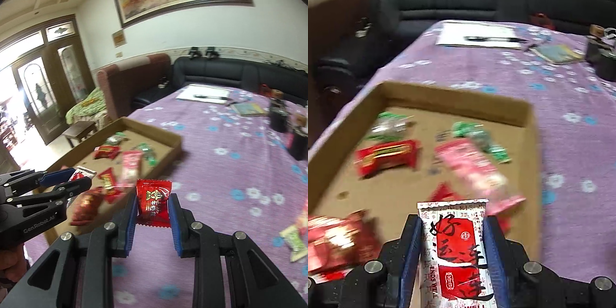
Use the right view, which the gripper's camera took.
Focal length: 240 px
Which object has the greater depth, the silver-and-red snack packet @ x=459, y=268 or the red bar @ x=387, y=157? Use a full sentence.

Of the pair the silver-and-red snack packet @ x=459, y=268 and the red bar @ x=387, y=157, the one farther out is the red bar.

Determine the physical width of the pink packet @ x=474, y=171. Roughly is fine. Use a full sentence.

The real width of the pink packet @ x=474, y=171 is roughly 33 mm.

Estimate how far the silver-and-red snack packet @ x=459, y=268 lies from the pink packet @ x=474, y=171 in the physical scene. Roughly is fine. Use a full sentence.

The pink packet @ x=474, y=171 and the silver-and-red snack packet @ x=459, y=268 sit about 121 mm from each other.

